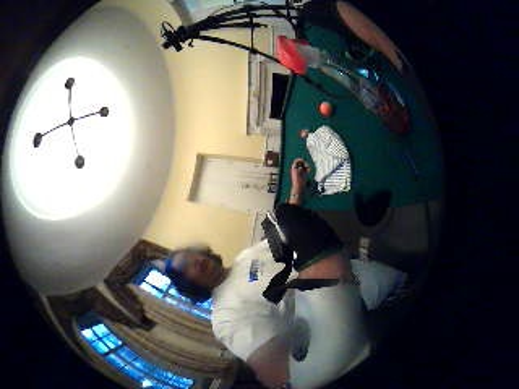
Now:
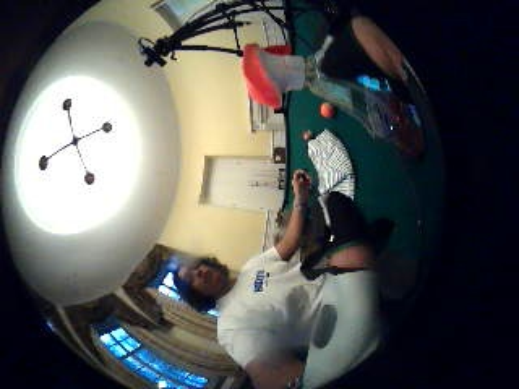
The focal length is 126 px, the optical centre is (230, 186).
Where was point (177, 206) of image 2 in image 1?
[165, 202]
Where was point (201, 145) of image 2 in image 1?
[195, 142]
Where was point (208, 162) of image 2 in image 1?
[200, 161]
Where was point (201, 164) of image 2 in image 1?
[193, 161]
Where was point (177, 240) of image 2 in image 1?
[163, 236]
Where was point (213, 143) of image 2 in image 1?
[207, 142]
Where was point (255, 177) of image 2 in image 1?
[246, 179]
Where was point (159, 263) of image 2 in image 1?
[143, 259]
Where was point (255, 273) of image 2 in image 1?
[250, 262]
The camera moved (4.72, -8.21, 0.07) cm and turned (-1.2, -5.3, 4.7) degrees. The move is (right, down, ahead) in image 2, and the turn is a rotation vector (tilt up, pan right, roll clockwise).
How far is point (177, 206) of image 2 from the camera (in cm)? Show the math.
Match in image 1: (165, 202)
Lens distortion: small
With the camera's turn undone = (165, 202) rotated by (1.2, 5.3, -4.7) degrees = (181, 203)
Shift in x = 181 - 177 = 4 px, too small to triangulate
Estimated depth ≈ 360.6 cm
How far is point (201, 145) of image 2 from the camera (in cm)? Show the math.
Match in image 1: (195, 142)
Lens distortion: small
With the camera's turn undone = (195, 142) rotated by (1.2, 5.3, -4.7) degrees = (204, 143)
Shift in x = 204 - 201 = 3 px, too small to triangulate
Estimated depth ≈ 362.6 cm
